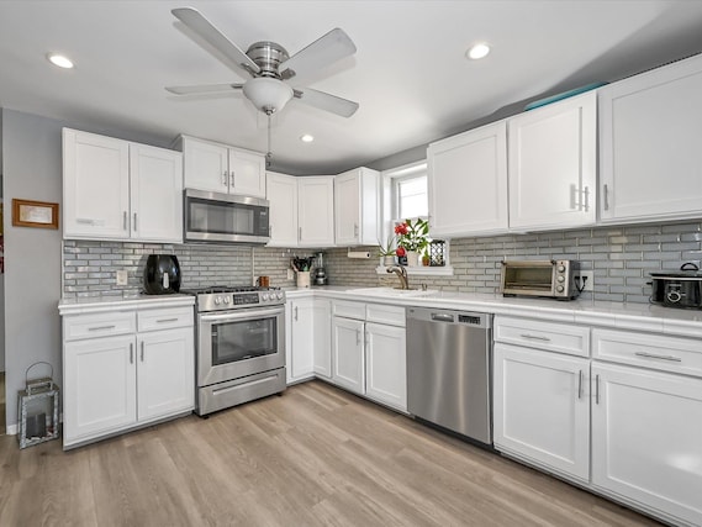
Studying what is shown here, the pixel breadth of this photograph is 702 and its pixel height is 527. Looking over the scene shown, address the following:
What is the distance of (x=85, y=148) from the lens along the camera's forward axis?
8.26ft

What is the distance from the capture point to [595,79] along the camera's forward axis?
2313 mm

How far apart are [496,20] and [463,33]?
164 millimetres

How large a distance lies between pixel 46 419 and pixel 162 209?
1793 millimetres

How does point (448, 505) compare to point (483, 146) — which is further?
point (483, 146)

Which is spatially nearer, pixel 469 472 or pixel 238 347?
pixel 469 472

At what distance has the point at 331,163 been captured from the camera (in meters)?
4.12

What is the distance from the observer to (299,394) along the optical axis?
3284mm

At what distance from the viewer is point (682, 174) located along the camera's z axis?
1819 mm

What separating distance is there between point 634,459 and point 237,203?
3304mm

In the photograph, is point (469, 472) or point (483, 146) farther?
point (483, 146)

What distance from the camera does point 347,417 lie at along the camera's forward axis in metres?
2.78

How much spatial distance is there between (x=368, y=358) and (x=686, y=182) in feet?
7.69

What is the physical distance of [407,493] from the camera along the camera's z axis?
189cm

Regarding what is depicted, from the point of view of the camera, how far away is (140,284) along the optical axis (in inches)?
119

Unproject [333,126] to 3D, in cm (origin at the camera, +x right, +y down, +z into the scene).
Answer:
(-16, -120, 299)

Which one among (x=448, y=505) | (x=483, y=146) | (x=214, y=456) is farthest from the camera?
(x=483, y=146)

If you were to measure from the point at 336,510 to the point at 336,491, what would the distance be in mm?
141

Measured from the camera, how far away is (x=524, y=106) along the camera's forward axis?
2657mm

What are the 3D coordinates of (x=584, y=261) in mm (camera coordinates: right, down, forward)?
(1594, -17, 2416)

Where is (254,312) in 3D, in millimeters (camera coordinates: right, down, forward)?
(-892, 455, 3096)

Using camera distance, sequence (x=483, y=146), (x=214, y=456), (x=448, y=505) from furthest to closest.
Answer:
(x=483, y=146)
(x=214, y=456)
(x=448, y=505)

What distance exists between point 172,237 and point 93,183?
2.29ft
